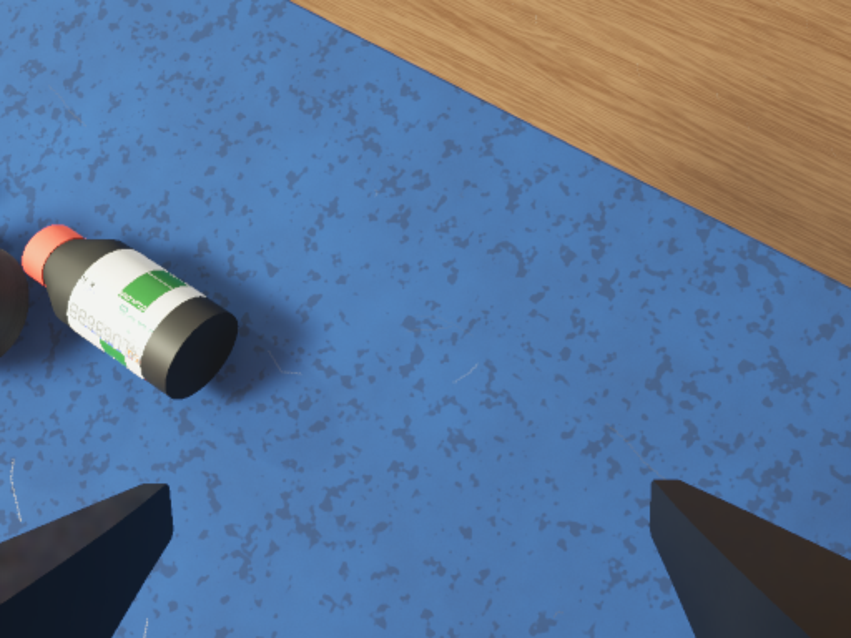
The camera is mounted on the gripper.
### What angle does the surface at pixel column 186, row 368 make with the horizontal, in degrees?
90

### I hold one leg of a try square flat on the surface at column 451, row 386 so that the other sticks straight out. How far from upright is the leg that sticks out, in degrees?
0

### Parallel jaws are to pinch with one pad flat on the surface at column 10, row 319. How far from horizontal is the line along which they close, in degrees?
6

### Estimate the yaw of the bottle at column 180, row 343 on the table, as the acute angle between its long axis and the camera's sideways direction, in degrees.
33

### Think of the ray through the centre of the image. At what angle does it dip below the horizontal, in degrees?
75

